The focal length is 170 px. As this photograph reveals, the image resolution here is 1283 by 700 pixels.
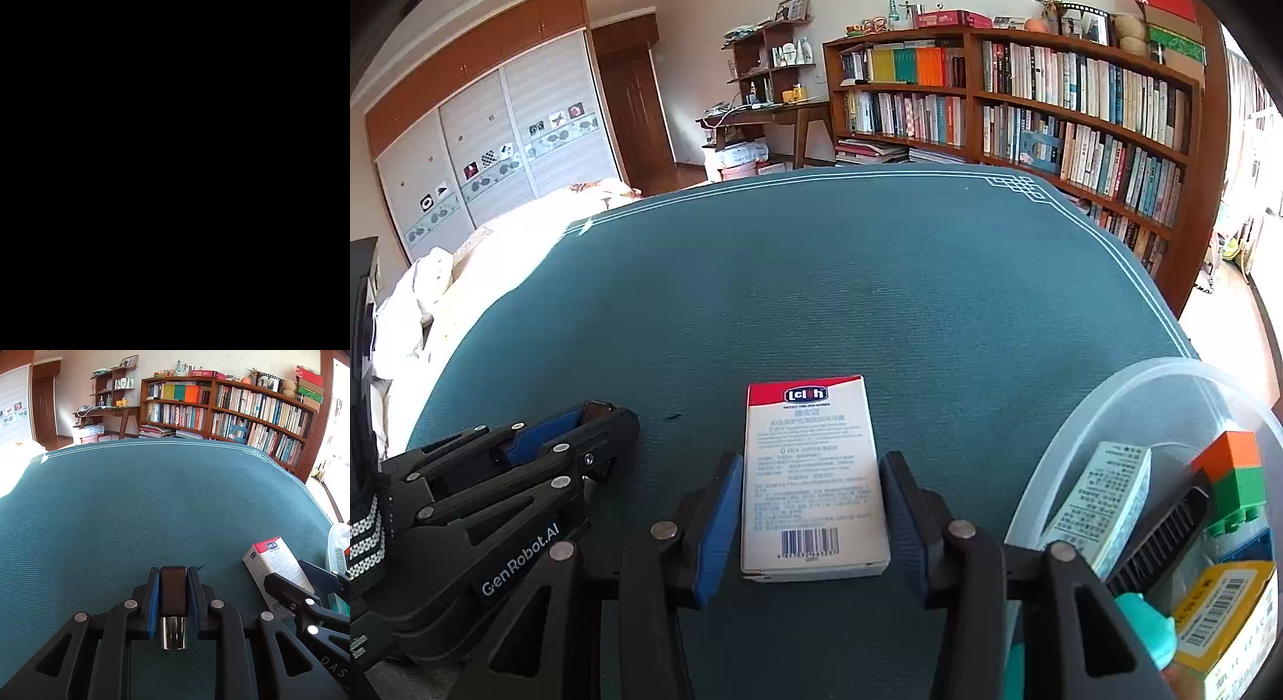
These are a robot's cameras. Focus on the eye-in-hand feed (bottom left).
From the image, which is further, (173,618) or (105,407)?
(105,407)

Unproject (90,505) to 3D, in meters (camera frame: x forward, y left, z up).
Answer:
(0.179, 0.102, 0.024)

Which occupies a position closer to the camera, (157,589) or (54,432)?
(157,589)

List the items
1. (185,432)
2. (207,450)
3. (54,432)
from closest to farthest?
1. (207,450)
2. (185,432)
3. (54,432)

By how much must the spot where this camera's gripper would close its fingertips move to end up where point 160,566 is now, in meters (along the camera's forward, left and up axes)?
(0.005, 0.009, 0.004)

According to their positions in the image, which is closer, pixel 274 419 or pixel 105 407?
pixel 274 419

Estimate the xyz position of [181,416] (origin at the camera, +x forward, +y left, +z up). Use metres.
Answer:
(1.310, -0.069, 1.008)

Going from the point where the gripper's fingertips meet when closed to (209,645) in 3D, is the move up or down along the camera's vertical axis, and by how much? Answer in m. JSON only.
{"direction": "down", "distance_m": 0.045}

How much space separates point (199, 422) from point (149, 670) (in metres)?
1.559

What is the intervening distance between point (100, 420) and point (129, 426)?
87.8cm

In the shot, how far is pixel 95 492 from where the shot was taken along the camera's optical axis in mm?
199

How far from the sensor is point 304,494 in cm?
28.1

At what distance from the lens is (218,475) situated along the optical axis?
0.265 m

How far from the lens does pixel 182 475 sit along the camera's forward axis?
24.8 cm

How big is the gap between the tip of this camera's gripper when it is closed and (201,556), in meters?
0.033

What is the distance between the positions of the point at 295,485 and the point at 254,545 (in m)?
0.292

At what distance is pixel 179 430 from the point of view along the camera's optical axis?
4.473 feet

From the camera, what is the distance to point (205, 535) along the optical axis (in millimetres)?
165

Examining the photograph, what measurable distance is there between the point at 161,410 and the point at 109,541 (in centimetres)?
169.8

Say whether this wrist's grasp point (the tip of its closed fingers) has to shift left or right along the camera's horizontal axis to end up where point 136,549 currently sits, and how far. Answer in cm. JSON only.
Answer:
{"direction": "left", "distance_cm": 3.1}

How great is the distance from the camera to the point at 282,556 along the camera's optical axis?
0.419 feet

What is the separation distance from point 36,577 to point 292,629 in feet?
0.776

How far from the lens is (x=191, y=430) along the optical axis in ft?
4.257

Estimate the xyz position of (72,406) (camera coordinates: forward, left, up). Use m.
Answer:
(2.215, 2.031, 2.414)

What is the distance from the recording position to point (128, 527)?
0.529 feet

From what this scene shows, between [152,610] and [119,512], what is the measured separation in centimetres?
12.7

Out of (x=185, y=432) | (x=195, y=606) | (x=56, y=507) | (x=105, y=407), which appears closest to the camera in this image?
(x=195, y=606)
